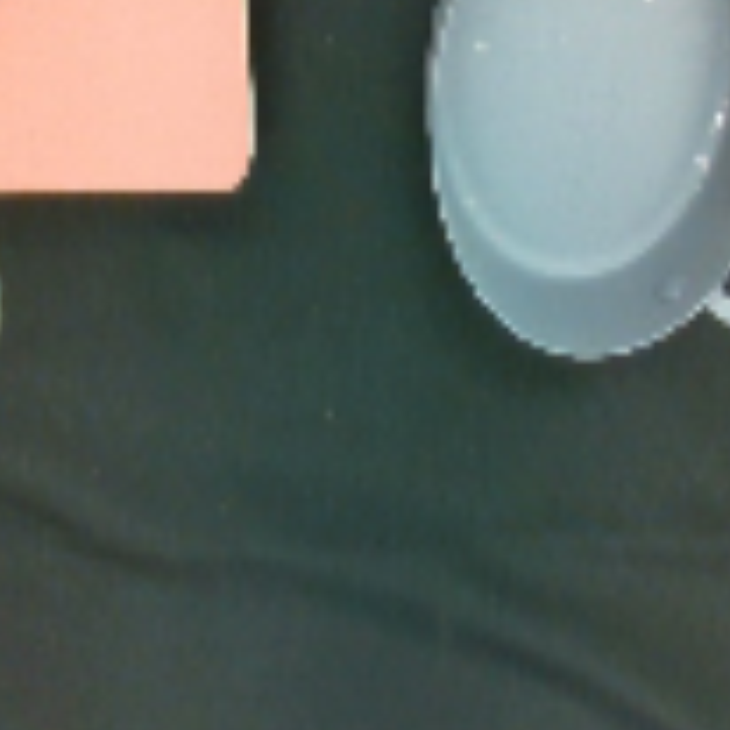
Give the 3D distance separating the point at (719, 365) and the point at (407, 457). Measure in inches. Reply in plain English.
It comes to 5.2in.
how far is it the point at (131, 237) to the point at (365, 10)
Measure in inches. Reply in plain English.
About 4.3in, straight-line.
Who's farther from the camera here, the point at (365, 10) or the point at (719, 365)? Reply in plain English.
The point at (719, 365) is more distant.
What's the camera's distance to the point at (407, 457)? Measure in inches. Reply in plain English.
Looks like 14.3in.
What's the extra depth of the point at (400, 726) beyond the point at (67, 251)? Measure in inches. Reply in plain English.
That's about 2.9in.
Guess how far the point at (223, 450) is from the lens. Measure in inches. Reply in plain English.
It's roughly 14.0in from the lens.
